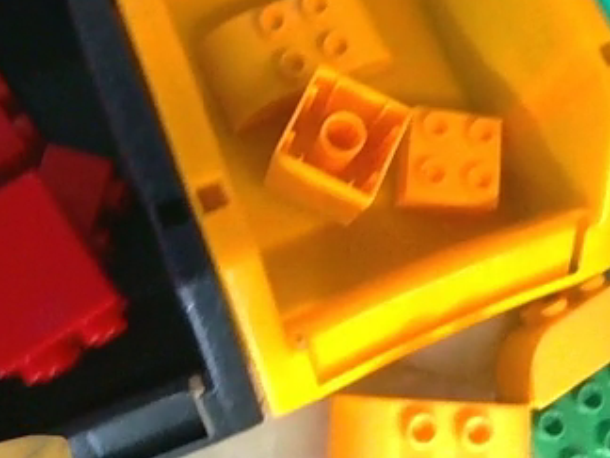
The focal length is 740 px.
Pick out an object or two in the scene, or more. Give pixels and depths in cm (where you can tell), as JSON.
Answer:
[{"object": "loose orange brick", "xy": [424, 455], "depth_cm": 21.0}, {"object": "orange-yellow bin", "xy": [437, 296], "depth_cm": 21.5}, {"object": "black bin", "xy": [136, 198]}]

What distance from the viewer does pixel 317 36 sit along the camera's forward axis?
0.246 m

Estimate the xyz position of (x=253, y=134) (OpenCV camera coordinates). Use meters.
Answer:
(-0.018, -0.033, 0.255)

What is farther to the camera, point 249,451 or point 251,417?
point 249,451

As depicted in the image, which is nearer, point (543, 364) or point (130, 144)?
point (130, 144)

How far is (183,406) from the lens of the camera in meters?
0.201

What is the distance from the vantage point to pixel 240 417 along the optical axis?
207 millimetres

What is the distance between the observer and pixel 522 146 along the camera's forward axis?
0.242m

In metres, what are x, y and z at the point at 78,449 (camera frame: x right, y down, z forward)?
(-0.059, 0.057, 0.197)

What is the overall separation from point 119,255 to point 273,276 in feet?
0.165

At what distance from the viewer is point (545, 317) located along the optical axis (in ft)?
0.778

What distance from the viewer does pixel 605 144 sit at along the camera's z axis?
203mm

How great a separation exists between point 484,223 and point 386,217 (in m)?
0.035

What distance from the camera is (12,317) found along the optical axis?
177mm

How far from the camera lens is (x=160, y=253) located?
0.563ft

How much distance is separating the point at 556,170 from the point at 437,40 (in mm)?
71

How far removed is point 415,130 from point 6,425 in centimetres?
15.7

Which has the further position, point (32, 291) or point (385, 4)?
point (385, 4)
